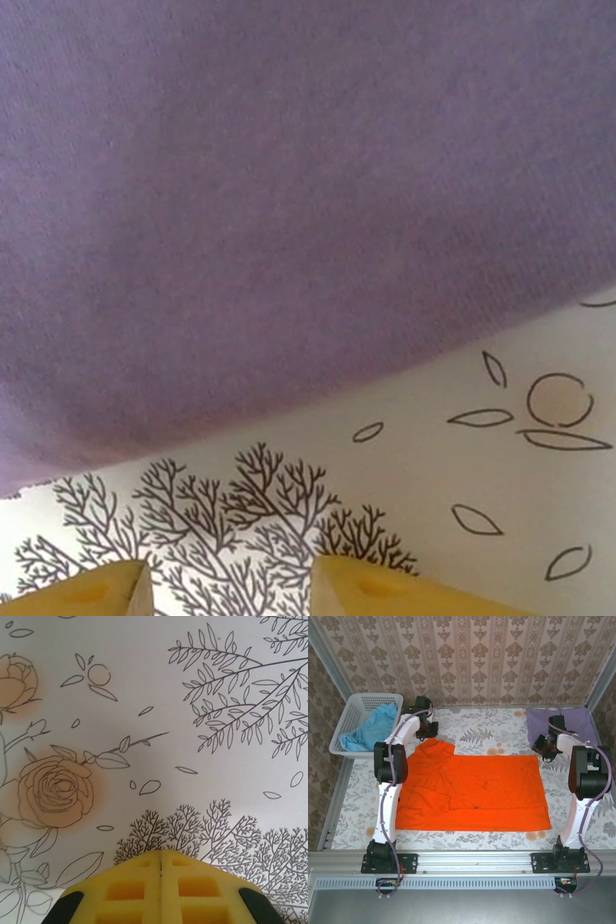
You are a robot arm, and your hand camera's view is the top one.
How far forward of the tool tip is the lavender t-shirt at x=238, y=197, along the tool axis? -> approx. 0.6 centimeters
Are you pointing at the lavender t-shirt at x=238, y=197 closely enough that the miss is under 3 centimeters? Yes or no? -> no
